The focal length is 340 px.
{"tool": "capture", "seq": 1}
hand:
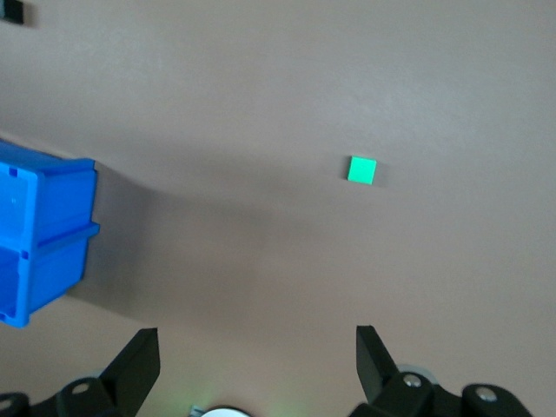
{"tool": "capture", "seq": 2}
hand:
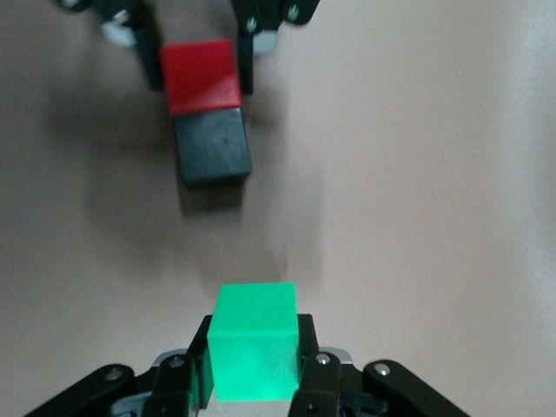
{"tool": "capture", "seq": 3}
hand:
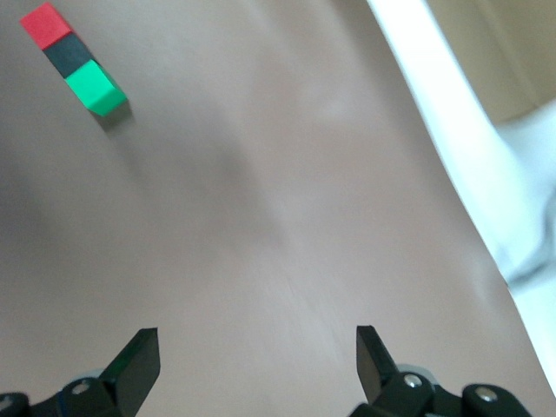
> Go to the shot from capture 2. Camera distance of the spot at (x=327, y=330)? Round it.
21 cm
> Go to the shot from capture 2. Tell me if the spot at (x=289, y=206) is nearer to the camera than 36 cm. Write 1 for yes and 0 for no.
1
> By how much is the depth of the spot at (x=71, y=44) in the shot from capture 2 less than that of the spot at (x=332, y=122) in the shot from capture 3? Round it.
20 cm
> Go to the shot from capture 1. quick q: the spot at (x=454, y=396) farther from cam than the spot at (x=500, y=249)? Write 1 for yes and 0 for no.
0
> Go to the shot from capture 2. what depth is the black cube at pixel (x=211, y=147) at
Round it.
16 cm
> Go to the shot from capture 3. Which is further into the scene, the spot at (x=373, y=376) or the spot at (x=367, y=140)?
the spot at (x=367, y=140)
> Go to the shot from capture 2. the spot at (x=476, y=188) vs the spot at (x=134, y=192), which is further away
the spot at (x=476, y=188)
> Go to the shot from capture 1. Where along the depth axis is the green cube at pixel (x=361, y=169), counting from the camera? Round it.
50 cm
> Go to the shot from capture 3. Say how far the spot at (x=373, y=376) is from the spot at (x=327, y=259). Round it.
26 cm
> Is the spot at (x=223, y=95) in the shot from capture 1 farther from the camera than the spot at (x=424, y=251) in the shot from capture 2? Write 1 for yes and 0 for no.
1
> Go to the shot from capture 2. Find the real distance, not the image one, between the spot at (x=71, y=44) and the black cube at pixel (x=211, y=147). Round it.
11 cm
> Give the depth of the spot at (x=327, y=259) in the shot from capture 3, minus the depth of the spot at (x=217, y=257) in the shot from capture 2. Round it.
19 cm
